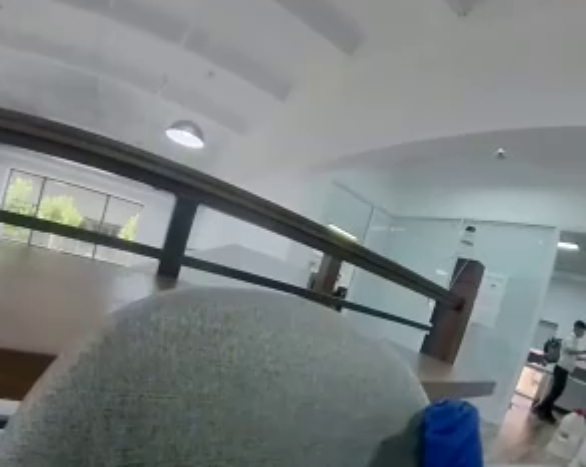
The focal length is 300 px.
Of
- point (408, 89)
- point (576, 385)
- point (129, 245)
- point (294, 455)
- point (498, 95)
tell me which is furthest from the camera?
point (576, 385)

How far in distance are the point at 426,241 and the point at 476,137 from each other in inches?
95.23

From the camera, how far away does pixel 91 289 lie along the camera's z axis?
0.322 metres

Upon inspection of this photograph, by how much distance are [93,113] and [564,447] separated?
844.0 centimetres

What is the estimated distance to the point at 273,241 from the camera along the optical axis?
151.41 inches

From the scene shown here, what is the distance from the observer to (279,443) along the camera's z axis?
0.480 feet

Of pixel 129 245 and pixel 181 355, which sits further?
pixel 129 245

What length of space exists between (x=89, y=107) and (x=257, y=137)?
328.1 cm

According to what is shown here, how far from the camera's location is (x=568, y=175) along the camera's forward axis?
9.117ft

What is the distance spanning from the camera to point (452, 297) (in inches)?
61.14

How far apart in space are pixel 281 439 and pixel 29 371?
0.471 feet

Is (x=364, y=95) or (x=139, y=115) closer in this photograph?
(x=364, y=95)

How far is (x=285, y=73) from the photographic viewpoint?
427.6 centimetres

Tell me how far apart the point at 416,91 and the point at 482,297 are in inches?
94.21

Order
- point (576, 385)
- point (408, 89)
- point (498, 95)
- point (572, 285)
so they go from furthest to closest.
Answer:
1. point (572, 285)
2. point (576, 385)
3. point (408, 89)
4. point (498, 95)

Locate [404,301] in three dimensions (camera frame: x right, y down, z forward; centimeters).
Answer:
(148.5, 85.9, 381.2)

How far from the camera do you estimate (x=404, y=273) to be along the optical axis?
127.6 cm

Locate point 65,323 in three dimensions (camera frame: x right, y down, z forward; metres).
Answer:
(-0.157, 0.052, 0.176)

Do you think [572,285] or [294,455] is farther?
[572,285]

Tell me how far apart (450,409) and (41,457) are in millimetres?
239

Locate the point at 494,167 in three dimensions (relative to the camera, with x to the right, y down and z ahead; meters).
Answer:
(2.401, -0.930, 3.396)

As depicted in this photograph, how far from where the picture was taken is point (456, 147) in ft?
7.199

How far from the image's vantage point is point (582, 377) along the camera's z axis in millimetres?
3624
